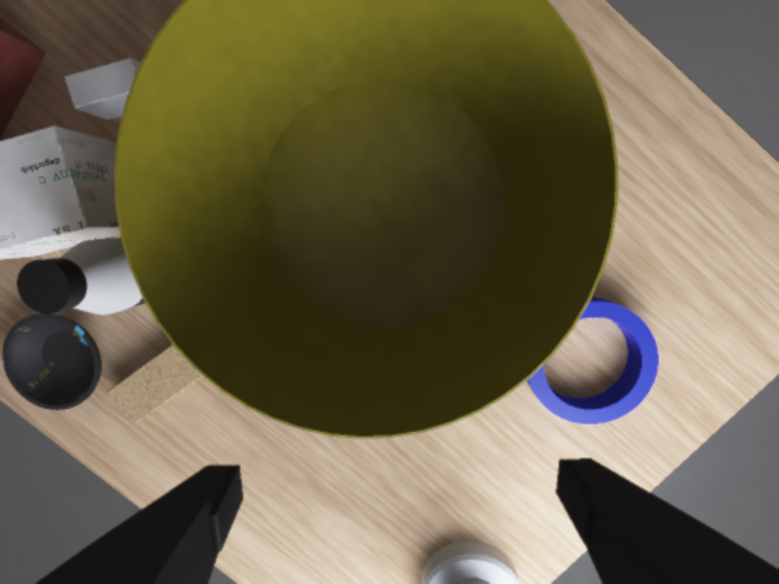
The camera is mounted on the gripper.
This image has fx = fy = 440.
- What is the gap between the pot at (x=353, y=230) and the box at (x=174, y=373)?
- 76 millimeters
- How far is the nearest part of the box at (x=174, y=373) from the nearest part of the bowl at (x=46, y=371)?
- 9 millimeters
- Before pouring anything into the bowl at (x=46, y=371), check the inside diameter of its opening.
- 77 millimeters
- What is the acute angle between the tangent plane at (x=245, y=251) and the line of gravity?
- 21°
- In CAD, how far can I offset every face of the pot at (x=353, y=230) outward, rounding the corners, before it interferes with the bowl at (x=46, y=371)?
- 149 millimeters
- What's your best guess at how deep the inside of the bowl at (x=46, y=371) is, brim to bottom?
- 17 millimeters
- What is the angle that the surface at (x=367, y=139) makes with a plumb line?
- 90°
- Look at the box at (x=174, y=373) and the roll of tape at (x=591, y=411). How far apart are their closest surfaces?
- 258 millimeters
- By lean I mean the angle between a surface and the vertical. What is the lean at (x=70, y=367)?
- 90°
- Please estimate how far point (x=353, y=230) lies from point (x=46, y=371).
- 305 millimeters
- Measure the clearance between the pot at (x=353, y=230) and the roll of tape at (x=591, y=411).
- 44 millimeters
